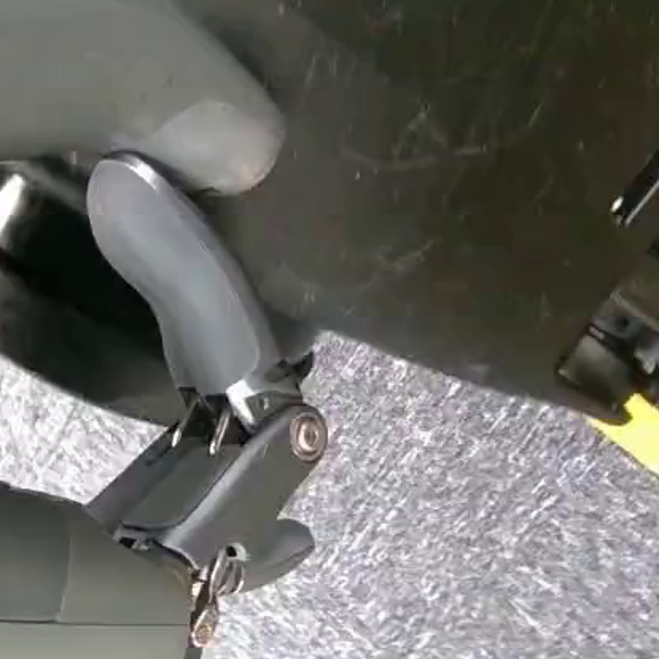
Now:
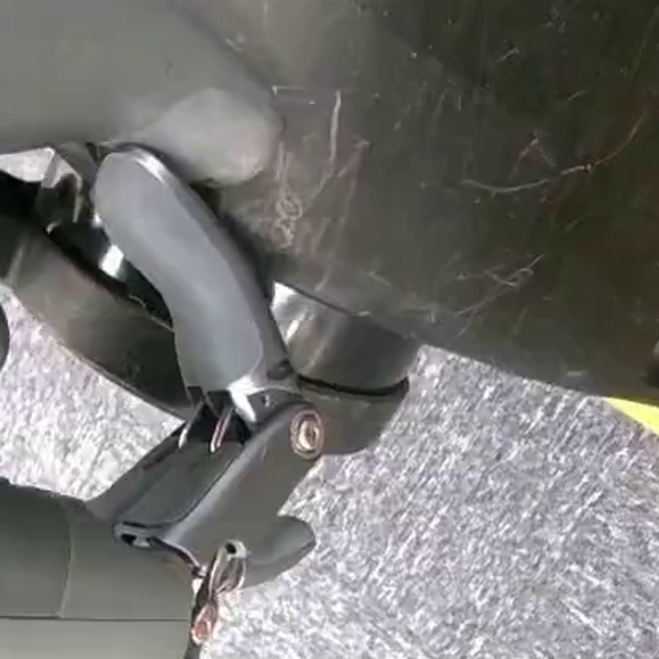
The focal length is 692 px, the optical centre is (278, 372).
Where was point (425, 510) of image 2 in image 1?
[383, 501]
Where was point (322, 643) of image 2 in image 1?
[273, 627]
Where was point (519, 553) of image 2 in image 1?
[472, 551]
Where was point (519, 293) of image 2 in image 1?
[410, 279]
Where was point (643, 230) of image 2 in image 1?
[550, 222]
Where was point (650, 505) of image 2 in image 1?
[604, 512]
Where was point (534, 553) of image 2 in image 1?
[486, 552]
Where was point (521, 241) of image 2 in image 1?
[410, 222]
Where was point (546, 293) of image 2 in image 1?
[441, 281]
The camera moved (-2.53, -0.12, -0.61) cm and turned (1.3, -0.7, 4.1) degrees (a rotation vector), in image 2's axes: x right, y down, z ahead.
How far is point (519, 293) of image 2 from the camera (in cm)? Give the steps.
Match in image 1: (410, 279)
Lens distortion: small
Without the rotation = (410, 279) rotated by (-1.3, 0.7, -4.1) degrees = (412, 285)
Shift in x = 412 - 519 = -107 px
Pixels from centre = 412 - 278 = 134 px
Depth = (focal length * move right - pixels from centre * move ahead) / shift = (692 * (-2.53) - 134 * (-0.61)) / (-107) = (-1750.76 - (-81.74)) / (-107) = -1669.02 / (-107) = 15.6 cm
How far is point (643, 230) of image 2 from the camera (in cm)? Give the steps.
Match in image 1: (550, 222)
Lens distortion: small
Without the rotation = (550, 222) rotated by (-1.3, 0.7, -4.1) degrees = (548, 218)
Shift in x = 548 - 643 = -95 px
Pixels from centre = 548 - 278 = 270 px
Depth = (focal length * move right - pixels from centre * move ahead) / shift = (692 * (-2.53) - 270 * (-0.61)) / (-95) = (-1750.76 - (-164.7)) / (-95) = -1586.06 / (-95) = 16.7 cm
